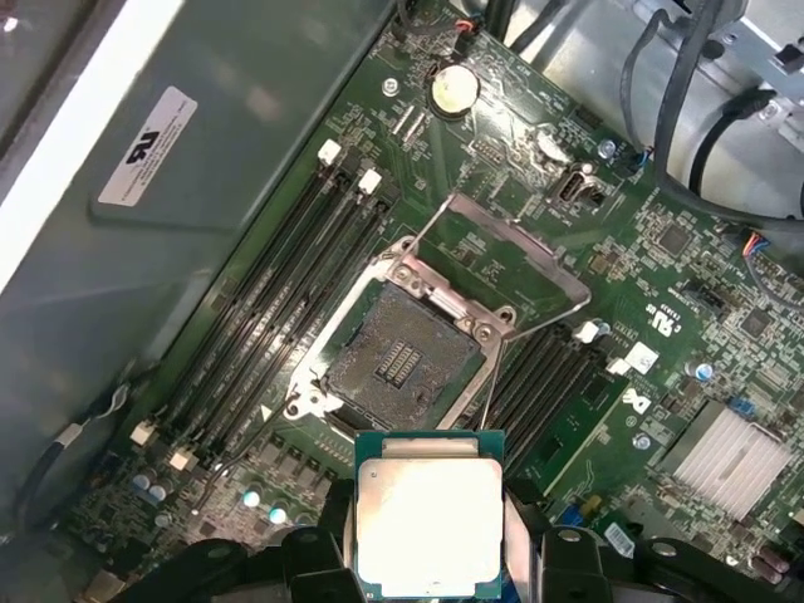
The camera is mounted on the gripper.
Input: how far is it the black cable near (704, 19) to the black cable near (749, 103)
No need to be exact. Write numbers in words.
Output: one hundred four millimetres
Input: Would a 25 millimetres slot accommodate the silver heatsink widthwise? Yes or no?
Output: no
